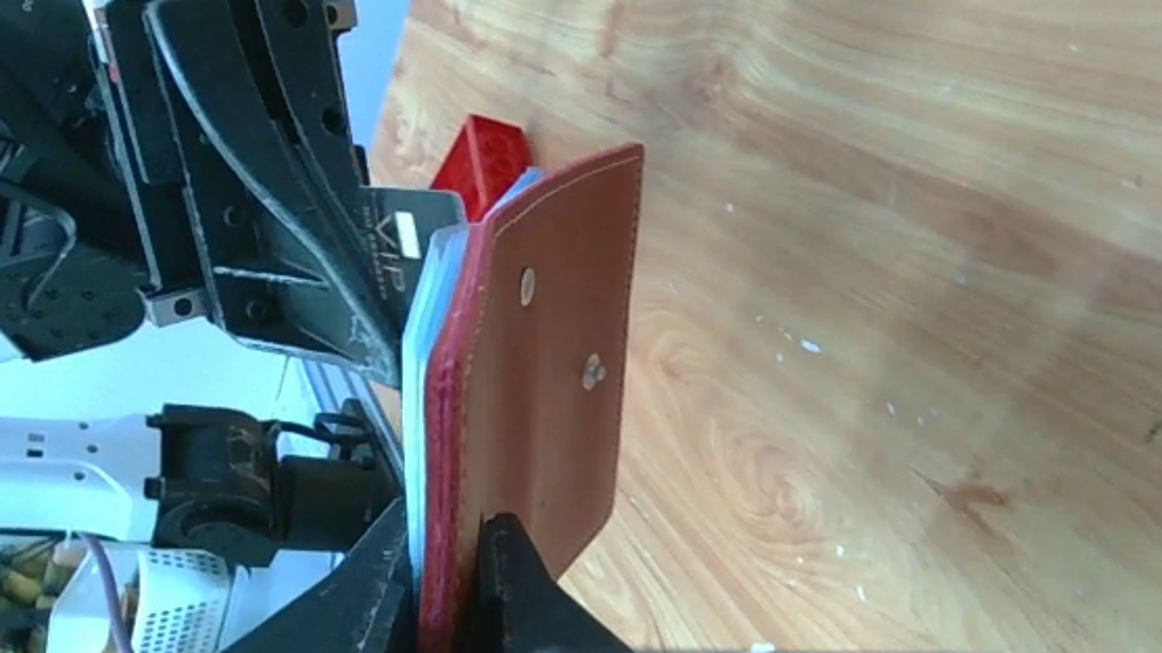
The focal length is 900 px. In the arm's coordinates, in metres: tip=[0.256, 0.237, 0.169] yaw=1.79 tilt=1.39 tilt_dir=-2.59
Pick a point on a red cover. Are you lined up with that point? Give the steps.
Red cover: at (528, 355)
Spot straight below the gripper: (1014, 576)
Offset right in the image ≈ 0.010 m (measured parallel to the ground, though from here the point appears left of the landing spot)
Offset up in the image ≈ 0.027 m
Image right, in the arm's axes = (cos(yaw), sin(yaw)) = (cos(1.79), sin(1.79)) = (-0.217, 0.976)
Image up, in the arm's axes = (-sin(yaw), cos(yaw)) = (-0.976, -0.217)
Move = offset right · image right + offset up · image up = 0.010 · (-0.217, 0.976) + 0.027 · (-0.976, -0.217) = (-0.029, 0.004) m
Goal = tip + move = (0.256, 0.237) + (-0.029, 0.004) = (0.227, 0.241) m
Distance to move = √((-0.029)² + 0.004²) = 0.029 m
Lined up (within 0.02 m)? 0.029 ≥ 0.02, so no
